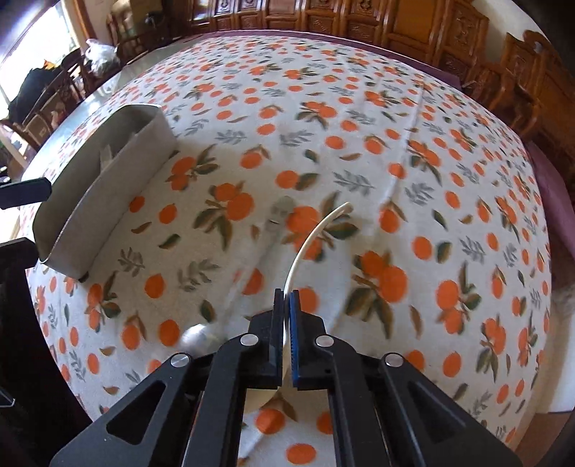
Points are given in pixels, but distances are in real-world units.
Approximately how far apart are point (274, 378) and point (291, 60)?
1.529 ft

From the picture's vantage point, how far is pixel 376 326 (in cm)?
13.9

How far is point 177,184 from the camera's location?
0.20m

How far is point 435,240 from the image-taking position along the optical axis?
0.531 feet

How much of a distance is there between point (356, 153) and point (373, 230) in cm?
8.6

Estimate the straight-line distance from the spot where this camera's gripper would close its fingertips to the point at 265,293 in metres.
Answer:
0.03

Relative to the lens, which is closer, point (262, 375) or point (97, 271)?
point (262, 375)

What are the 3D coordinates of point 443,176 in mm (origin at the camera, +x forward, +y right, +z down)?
(191, 172, -73)

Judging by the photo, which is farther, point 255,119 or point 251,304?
point 255,119

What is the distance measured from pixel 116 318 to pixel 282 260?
15.6cm

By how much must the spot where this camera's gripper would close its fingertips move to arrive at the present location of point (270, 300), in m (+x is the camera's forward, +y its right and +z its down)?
(0.020, -0.012, 0.004)

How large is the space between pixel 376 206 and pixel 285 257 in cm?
9.0

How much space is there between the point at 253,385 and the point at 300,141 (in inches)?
8.39

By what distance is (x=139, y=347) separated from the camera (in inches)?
5.30

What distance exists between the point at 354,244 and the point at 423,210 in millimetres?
81

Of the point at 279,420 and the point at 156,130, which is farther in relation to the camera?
the point at 156,130

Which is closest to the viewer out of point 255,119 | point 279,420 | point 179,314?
point 279,420

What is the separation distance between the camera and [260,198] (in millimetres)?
184

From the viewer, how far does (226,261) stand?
162mm

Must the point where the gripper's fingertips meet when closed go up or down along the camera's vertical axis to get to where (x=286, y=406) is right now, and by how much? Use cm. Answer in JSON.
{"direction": "down", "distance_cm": 7.3}

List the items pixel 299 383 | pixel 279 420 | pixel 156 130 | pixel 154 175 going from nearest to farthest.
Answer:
pixel 299 383 < pixel 279 420 < pixel 156 130 < pixel 154 175

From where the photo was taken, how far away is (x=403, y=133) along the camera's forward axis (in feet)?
0.71

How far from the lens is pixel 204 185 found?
0.19 m

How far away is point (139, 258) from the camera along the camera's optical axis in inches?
6.53

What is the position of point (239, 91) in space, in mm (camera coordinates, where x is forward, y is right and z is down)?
(266, -68, -222)

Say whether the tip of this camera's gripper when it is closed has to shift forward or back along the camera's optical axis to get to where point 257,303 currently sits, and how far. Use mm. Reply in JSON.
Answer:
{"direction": "forward", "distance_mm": 20}

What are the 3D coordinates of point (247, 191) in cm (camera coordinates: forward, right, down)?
(18.7, -3.4, -4.5)
